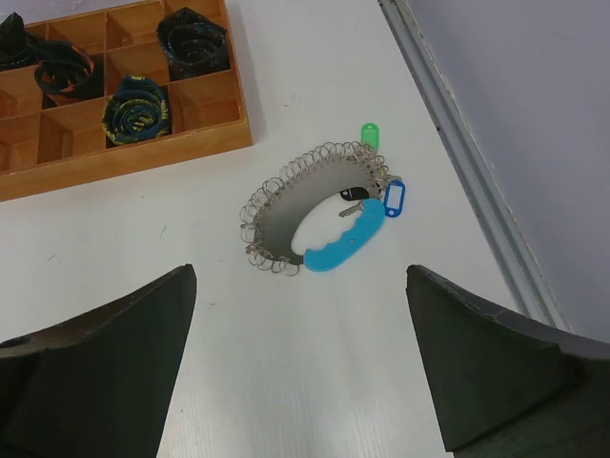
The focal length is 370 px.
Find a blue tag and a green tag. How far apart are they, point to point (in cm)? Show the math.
Blue tag: at (395, 197), depth: about 44.6 cm
Green tag: at (370, 134), depth: about 48.2 cm
Offset across the image: about 8.9 cm
Depth offset = 48.2 - 44.6 = 3.6 cm
Straight-line distance = sqrt(offset across the image^2 + depth offset^2) = sqrt(8.9^2 + 3.6^2) = 9.6 cm
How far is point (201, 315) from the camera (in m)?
0.406
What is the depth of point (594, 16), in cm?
30.0
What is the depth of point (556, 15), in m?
0.334
